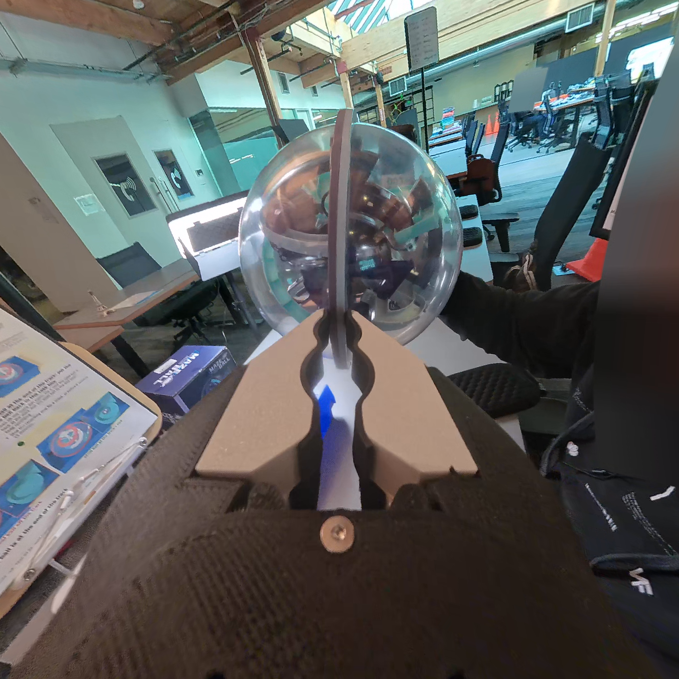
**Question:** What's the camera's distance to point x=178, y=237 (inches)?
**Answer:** 25.0in

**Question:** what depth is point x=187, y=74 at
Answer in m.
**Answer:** 4.880m

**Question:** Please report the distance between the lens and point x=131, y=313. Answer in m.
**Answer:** 1.624m

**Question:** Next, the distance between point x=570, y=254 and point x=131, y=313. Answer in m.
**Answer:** 3.332m

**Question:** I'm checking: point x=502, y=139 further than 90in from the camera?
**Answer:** Yep

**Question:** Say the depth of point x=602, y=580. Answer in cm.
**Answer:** 30.7cm

